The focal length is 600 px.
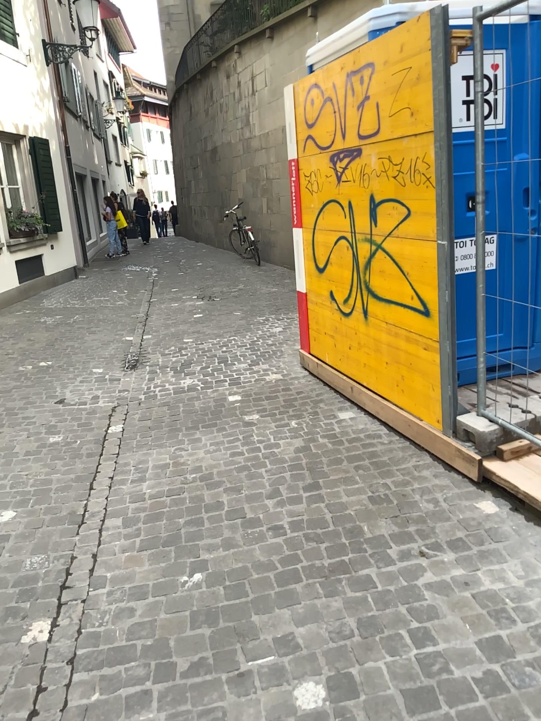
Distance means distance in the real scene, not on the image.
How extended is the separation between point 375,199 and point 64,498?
235 cm

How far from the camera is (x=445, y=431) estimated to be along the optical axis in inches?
122

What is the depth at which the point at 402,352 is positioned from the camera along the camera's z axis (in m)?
3.38

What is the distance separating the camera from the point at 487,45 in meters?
3.33

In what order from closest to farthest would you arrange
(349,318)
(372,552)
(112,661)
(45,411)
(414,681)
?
(414,681) < (112,661) < (372,552) < (349,318) < (45,411)

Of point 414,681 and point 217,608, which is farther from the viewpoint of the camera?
point 217,608

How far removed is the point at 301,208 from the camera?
4410mm

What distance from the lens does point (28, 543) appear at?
2.74 m

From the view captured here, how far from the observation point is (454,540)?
2.46 metres

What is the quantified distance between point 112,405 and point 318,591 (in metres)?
2.59

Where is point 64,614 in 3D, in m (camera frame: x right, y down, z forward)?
(-0.78, 1.00, 2.28)

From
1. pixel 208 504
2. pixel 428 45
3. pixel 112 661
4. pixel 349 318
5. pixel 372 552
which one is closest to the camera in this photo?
pixel 112 661

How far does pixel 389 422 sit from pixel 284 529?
1.16 meters

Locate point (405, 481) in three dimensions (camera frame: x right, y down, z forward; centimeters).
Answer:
(68, 64, 297)

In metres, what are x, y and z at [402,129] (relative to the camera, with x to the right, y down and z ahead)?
(0.66, -1.10, 2.96)

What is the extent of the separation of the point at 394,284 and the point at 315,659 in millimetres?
2031

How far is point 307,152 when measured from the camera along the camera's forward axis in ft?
13.6

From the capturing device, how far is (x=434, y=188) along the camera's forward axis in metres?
2.77

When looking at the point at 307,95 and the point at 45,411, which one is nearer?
the point at 307,95

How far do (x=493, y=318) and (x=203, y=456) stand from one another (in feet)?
6.77

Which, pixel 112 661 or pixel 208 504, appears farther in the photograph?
pixel 208 504

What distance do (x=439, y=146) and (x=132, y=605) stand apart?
2.34 metres

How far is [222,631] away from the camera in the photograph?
212 cm
